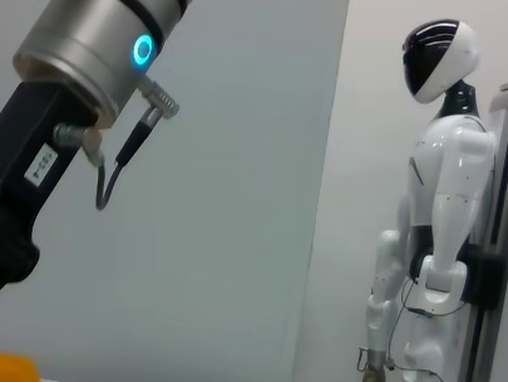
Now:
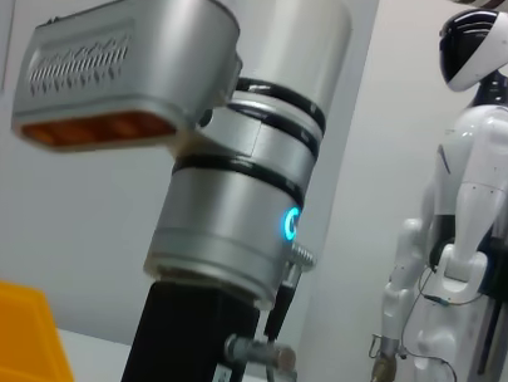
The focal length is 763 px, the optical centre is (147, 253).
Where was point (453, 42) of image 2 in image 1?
[416, 55]
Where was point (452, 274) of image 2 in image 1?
[433, 285]
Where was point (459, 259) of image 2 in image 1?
[439, 270]
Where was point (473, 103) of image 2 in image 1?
[441, 114]
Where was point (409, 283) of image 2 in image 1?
[391, 294]
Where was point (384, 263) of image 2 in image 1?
[365, 275]
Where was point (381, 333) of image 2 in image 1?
[368, 346]
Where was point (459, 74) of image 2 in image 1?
[425, 86]
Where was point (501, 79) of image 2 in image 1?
[466, 89]
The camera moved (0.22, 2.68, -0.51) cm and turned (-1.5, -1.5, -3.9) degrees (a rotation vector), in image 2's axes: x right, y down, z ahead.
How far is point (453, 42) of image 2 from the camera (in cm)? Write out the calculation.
Same point in image 1: (416, 55)
Lens distortion: small
Without the rotation = (416, 55) rotated by (1.5, 1.5, 3.9) degrees = (454, 51)
Disparity in y = 51 - 42 = 9 px, too small to triangulate
Estimated depth ≈ 205.9 cm
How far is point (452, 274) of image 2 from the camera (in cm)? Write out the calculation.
Same point in image 1: (433, 285)
Lens distortion: small
Without the rotation = (433, 285) rotated by (1.5, 1.5, 3.9) degrees = (453, 285)
Disparity in y = 285 - 274 = 11 px
Pixels from centre = 285 - 253 = 32 px
Depth = (focal length × move down - pixels from centre × move ahead) / disparity = (763 × 2.68 - 32 × (-0.51)) / 11 = (2044.84 - (-16.32)) / 11 = 2061.16 / 11 = 187.4 cm
